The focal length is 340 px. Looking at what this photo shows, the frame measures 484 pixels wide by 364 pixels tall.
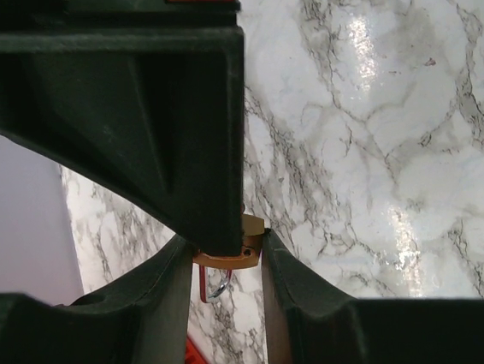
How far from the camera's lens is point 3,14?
0.224 ft

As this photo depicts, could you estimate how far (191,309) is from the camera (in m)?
0.474

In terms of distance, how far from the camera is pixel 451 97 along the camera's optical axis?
0.972 feet

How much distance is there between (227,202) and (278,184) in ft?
0.957

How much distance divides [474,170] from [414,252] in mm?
92

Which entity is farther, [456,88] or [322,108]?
[322,108]

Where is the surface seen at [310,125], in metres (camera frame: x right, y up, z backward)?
(0.074, 0.061, -0.364)

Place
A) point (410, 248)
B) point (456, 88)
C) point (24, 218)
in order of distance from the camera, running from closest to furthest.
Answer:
1. point (456, 88)
2. point (410, 248)
3. point (24, 218)

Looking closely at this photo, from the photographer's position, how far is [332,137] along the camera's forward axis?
0.353 m

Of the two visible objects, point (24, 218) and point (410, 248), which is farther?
point (24, 218)

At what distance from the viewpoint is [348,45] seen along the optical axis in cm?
33.7

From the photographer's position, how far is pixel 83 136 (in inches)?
3.47

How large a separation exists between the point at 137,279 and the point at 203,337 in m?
0.427

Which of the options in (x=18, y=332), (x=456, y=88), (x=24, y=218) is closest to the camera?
(x=18, y=332)

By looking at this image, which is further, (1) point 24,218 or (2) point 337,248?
(1) point 24,218

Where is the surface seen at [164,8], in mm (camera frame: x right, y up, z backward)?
(-19, 42, -82)

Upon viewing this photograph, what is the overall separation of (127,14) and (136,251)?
1.593ft

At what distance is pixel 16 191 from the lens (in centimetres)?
55.4

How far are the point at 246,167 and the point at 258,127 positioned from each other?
5.0cm

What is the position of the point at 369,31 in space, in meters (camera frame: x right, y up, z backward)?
(0.123, 0.145, -0.327)

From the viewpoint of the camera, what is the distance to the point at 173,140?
0.086m

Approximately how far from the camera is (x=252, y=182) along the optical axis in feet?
1.330

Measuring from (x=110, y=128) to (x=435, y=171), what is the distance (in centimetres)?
30.7
